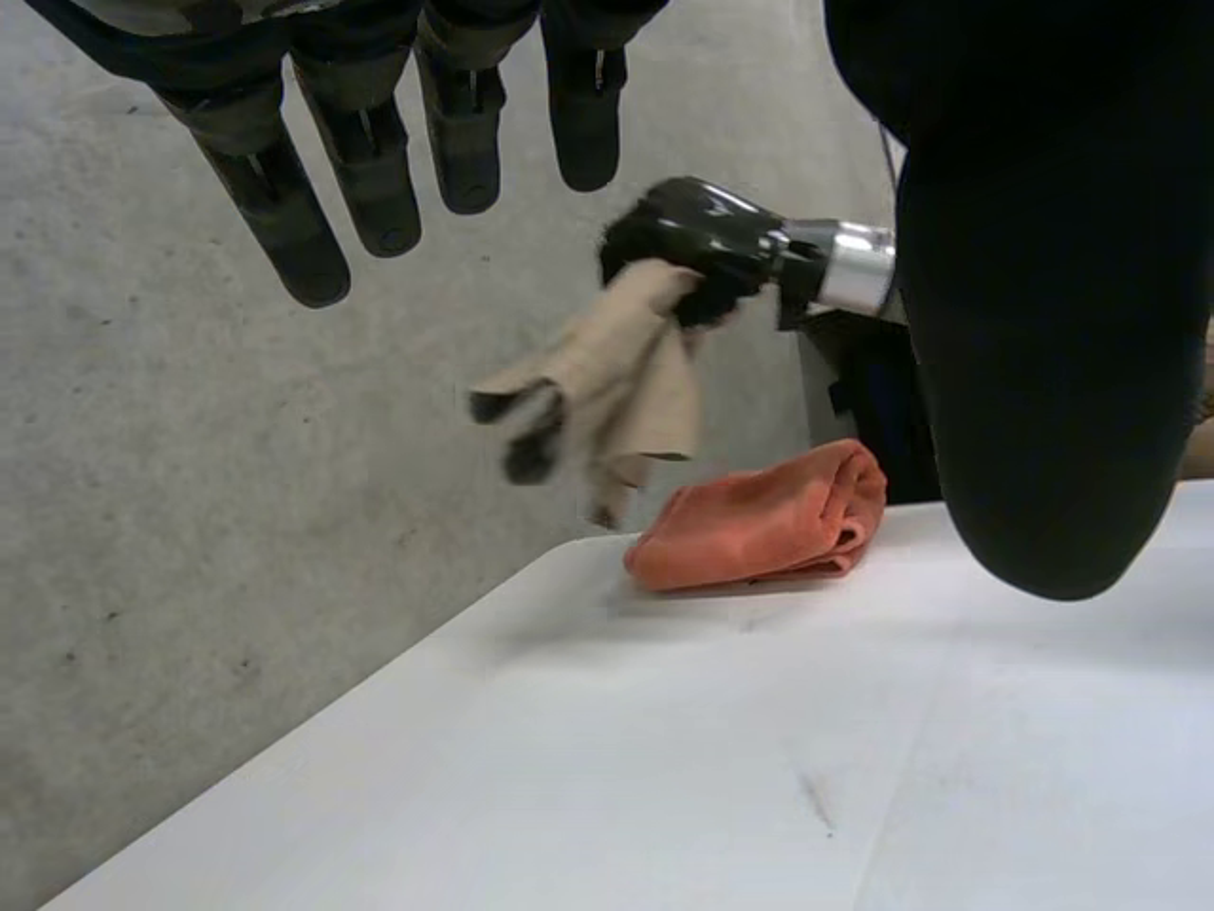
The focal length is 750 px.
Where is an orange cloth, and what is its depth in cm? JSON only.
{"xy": [803, 517], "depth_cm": 60.5}
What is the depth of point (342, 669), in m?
0.73
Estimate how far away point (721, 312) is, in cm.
55.5
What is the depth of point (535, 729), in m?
0.54
